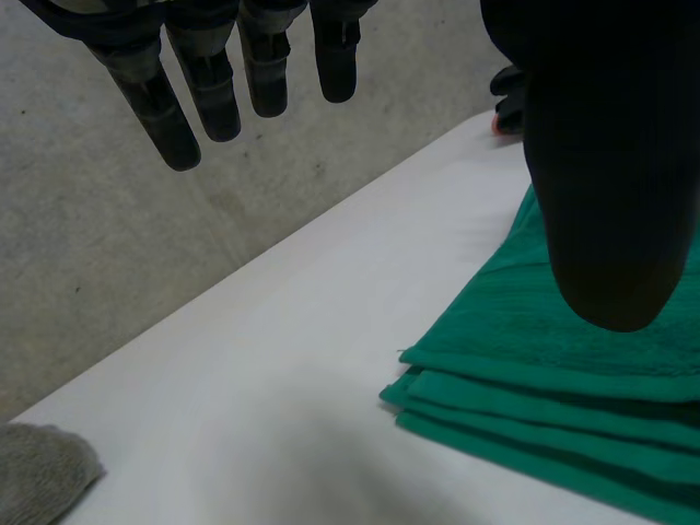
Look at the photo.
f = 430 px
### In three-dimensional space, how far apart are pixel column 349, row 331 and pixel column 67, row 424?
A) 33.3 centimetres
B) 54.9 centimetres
A)

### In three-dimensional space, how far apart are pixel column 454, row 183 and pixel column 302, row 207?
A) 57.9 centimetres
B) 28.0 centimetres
B)

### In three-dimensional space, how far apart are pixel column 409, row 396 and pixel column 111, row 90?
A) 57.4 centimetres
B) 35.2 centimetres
A)

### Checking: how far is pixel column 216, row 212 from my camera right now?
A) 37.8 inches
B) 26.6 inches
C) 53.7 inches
B)

